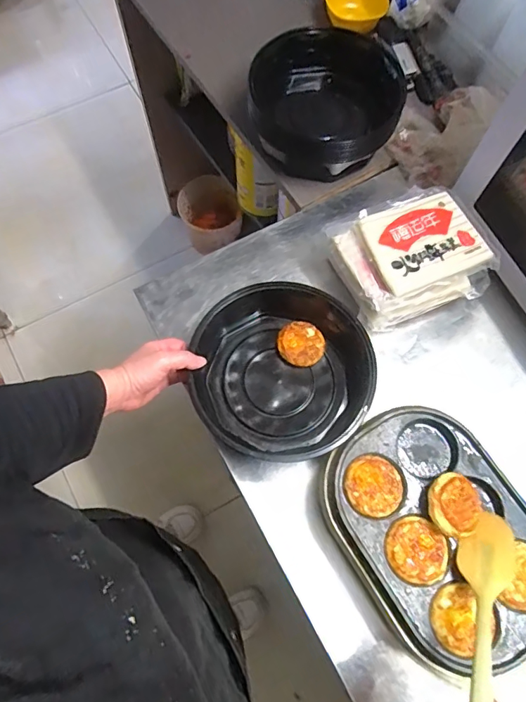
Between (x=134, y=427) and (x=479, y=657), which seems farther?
(x=134, y=427)

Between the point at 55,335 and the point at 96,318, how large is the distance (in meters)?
0.144

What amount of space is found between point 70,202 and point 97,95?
51.7 centimetres

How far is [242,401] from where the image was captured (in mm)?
599

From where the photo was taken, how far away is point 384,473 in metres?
0.519

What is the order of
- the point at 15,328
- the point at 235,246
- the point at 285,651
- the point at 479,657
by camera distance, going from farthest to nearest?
the point at 15,328 > the point at 285,651 > the point at 235,246 > the point at 479,657

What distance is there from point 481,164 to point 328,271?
0.795ft

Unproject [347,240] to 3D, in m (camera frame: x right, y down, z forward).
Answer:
(0.111, -0.145, 0.608)

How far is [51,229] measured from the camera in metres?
1.689

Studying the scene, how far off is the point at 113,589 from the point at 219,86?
82.9 centimetres

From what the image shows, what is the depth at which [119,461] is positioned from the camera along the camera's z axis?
1302 millimetres

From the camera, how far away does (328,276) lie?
0.696 meters

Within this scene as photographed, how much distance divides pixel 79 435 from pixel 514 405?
55.2cm

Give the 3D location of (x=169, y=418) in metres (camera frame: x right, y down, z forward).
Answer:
(-0.271, 0.194, 1.341)

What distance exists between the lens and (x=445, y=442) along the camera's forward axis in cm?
55.0

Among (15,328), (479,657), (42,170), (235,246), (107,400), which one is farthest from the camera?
(42,170)

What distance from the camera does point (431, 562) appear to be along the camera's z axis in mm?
485

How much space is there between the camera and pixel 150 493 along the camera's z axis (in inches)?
51.78

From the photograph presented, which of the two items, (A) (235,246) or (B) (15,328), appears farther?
(B) (15,328)

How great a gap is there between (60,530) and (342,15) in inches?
36.45

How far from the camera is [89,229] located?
5.572 ft

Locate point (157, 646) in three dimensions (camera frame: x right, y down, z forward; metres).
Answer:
(-0.063, 0.177, 0.278)

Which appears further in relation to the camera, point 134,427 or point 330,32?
point 134,427
